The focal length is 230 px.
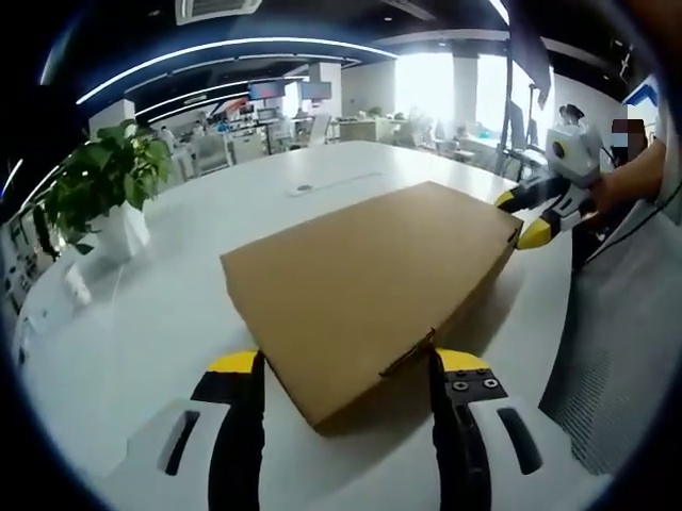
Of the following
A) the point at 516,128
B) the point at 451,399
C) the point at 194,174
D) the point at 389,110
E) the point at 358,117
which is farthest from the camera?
the point at 389,110

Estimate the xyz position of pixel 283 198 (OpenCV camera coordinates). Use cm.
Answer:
(-15.3, -13.0, 50.3)

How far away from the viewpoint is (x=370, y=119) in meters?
3.44

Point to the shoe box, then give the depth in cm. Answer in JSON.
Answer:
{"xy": [368, 287], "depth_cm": 13.3}

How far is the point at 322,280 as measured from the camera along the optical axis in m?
0.14

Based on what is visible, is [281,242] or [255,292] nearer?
[255,292]

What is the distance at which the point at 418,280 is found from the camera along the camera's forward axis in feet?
0.45

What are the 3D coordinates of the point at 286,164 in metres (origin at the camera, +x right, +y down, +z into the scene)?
(-0.242, -0.342, 0.790)

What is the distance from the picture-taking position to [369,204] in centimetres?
22.5

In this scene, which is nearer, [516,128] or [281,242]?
[281,242]

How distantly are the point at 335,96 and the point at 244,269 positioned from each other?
674.7cm

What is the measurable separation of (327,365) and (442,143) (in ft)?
14.02

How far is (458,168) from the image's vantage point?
74.6 cm

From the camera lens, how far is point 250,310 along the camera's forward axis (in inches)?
4.74

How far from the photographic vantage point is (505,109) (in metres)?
0.71

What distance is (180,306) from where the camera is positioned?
9.28 inches

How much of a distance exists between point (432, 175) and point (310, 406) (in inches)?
28.06

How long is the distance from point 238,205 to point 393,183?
40.0cm

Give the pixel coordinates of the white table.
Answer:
[160, 319]
